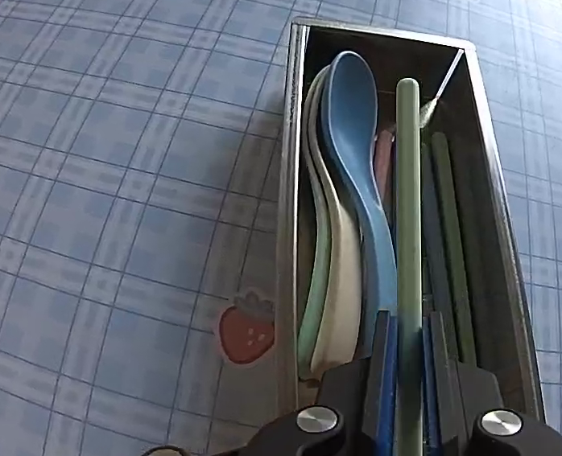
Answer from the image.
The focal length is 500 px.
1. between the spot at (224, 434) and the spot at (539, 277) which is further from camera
The spot at (539, 277)
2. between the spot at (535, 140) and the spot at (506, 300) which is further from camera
The spot at (535, 140)
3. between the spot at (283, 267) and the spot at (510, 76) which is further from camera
The spot at (510, 76)
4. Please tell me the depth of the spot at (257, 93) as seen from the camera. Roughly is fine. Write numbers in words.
Two hundred fifty-eight millimetres
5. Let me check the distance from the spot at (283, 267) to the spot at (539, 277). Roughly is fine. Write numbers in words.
One hundred thirty-six millimetres
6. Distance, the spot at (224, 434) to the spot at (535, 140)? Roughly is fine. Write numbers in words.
Two hundred thirty-two millimetres
